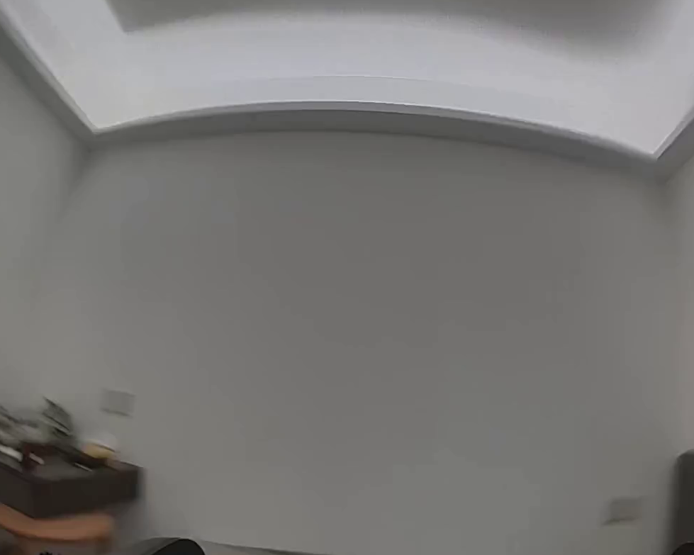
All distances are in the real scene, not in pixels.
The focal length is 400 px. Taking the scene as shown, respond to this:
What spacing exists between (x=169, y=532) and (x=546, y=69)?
270.7cm

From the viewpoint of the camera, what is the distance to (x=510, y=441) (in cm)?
130.9

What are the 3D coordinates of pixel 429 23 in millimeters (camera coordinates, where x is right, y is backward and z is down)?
(315, -1679, -1226)

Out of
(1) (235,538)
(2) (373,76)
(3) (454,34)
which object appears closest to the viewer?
(1) (235,538)

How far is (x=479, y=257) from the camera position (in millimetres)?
1580

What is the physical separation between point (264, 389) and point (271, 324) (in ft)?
0.832

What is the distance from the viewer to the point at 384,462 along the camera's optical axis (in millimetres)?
1347

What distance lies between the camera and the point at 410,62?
1887 millimetres

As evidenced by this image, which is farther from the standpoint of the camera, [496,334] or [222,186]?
[222,186]

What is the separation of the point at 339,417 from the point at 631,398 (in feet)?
3.901

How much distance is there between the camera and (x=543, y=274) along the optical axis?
1520 mm

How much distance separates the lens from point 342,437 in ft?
4.594

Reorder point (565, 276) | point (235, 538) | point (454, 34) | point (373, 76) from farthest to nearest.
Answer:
point (373, 76)
point (454, 34)
point (565, 276)
point (235, 538)

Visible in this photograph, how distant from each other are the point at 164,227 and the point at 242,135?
0.588m

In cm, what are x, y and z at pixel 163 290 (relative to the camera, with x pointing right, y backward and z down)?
(-82.5, -172.2, 3.3)

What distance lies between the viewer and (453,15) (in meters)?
1.609

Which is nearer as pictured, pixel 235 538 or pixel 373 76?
pixel 235 538

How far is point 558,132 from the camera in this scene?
1.609 meters

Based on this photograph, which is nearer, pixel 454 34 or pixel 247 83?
pixel 454 34

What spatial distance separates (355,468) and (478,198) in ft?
4.000

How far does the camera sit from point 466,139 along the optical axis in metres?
1.791

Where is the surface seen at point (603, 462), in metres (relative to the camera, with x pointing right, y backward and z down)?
(0.980, -1.218, 0.704)

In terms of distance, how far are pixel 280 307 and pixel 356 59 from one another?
132.3 centimetres
